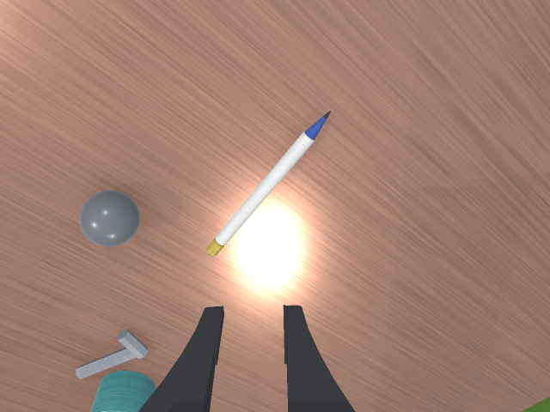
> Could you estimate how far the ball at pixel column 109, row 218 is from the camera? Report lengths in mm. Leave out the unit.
204
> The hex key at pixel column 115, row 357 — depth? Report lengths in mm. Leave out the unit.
289
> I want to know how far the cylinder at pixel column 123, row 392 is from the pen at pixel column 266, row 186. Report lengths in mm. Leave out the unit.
187
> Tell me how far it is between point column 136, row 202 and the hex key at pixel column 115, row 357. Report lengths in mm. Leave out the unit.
125
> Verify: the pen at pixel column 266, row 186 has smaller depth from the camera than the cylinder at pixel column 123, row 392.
Yes.
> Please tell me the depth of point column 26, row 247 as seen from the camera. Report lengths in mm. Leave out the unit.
243
